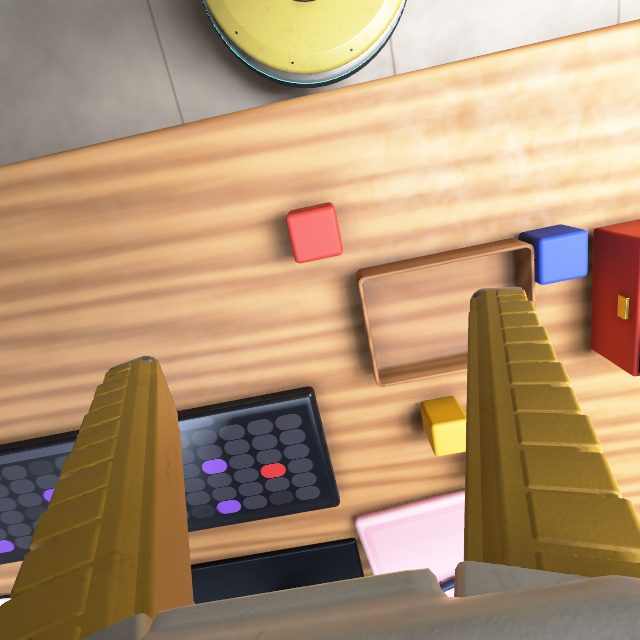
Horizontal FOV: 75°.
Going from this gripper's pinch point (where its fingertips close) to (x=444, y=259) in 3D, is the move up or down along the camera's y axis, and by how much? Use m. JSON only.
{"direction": "up", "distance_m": 0.089}

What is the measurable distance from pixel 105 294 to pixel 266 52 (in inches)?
25.38

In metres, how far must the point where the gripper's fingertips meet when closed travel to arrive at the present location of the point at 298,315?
0.42

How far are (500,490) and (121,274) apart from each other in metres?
0.59

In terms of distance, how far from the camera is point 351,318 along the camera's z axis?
592 millimetres

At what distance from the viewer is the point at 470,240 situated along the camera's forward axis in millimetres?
557

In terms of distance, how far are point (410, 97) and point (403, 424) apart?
458 mm

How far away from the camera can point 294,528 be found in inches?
28.53

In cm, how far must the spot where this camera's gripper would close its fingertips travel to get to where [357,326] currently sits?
43.2

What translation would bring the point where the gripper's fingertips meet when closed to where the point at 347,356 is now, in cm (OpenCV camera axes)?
(4.2, 4.0, 44.5)

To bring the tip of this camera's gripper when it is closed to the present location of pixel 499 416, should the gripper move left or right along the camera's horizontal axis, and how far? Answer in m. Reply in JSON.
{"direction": "right", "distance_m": 0.038}

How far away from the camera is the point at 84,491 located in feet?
0.29

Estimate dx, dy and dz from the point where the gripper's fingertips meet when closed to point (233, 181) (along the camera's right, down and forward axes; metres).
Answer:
(-0.108, -0.189, 0.359)

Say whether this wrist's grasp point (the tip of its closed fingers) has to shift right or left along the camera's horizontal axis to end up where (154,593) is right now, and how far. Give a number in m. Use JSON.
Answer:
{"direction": "left", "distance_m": 0.025}

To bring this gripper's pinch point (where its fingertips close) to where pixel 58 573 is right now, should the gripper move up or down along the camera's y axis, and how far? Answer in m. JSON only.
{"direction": "down", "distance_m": 0.029}

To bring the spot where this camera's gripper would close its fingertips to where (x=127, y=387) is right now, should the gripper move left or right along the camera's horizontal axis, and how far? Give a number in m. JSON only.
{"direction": "left", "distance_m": 0.062}

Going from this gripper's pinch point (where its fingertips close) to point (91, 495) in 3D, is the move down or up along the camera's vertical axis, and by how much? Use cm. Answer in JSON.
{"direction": "down", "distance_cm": 2.3}

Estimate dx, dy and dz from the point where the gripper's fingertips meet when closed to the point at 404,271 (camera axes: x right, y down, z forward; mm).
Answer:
(106, -74, 351)

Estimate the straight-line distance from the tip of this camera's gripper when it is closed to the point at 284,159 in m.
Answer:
0.41

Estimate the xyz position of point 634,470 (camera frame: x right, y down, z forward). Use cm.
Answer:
(52.2, 25.0, 69.2)
